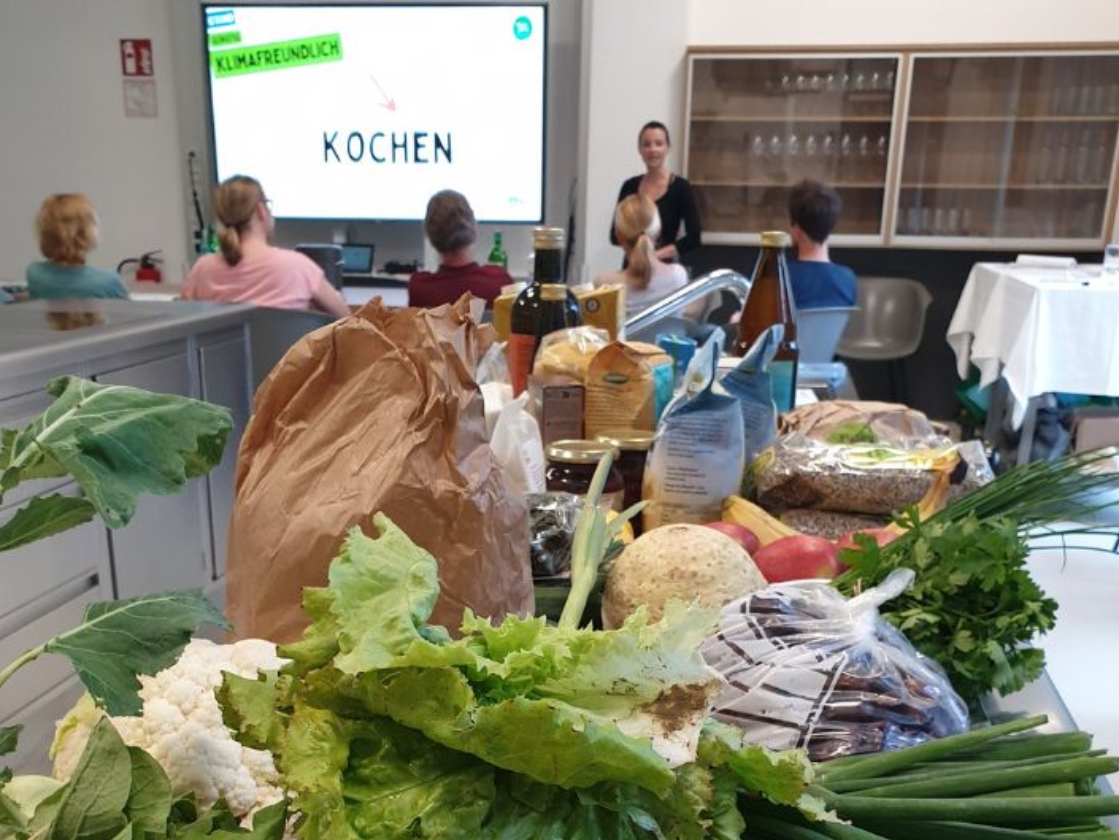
The depth of the brown paper bag at (370, 462) minus the depth of the green leafy vegetable at (496, 793) comes out to 30.3 centimeters.
The white plastic bag at (827, 674) lies at roughly 105.3 centimeters from the camera.
The camera is separated from the parsley bunch by 117.7 centimeters.
The camera's distance to point (519, 743) comes out to 77.2 centimeters.
The direct distance between the parsley bunch at (962, 599) and the green leafy vegetable at (496, 793) works out to 52.3 centimeters.
